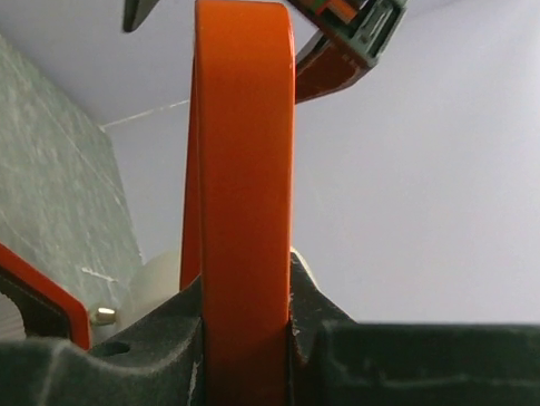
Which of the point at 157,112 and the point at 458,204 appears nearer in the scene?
the point at 458,204

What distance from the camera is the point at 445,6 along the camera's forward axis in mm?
866

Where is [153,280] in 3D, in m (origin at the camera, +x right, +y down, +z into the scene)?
(-0.118, 0.078, 0.493)

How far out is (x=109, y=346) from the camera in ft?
0.260

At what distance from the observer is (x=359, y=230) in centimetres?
76.8

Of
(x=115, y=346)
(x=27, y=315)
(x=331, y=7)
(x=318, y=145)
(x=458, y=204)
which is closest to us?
(x=115, y=346)

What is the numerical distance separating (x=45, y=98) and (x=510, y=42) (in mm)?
748

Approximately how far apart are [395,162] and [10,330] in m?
0.610

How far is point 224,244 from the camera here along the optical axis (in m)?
0.086

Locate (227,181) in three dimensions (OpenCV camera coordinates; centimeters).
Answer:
(-0.7, -0.4, 8.3)

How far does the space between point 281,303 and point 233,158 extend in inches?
1.10

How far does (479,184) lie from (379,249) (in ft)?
0.629

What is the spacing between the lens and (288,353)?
8.9cm

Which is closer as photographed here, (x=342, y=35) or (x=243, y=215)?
(x=243, y=215)

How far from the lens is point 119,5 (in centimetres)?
61.7

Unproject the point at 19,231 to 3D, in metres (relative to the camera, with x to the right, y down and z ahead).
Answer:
(-0.236, 0.027, 0.457)

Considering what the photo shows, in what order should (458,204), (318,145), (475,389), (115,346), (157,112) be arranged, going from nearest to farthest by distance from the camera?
(475,389)
(115,346)
(458,204)
(318,145)
(157,112)

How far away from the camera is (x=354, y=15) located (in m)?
0.191

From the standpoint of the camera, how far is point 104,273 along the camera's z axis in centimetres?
61.6

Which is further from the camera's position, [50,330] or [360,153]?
[360,153]

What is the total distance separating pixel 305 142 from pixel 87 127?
1.146 ft

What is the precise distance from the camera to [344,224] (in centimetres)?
77.3

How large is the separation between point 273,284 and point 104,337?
0.497 m
